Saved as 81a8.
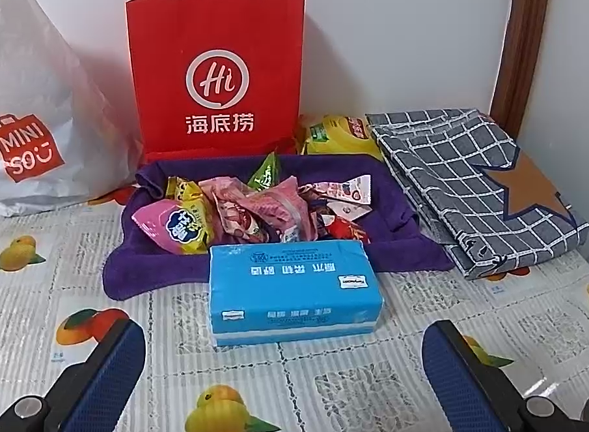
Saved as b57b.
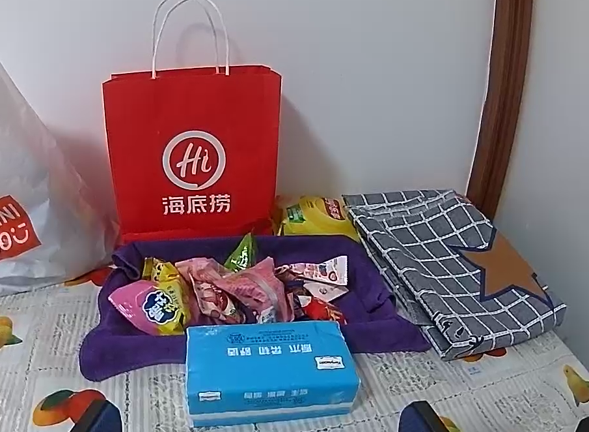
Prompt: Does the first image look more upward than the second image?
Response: no

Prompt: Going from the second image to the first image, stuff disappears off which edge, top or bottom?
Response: top

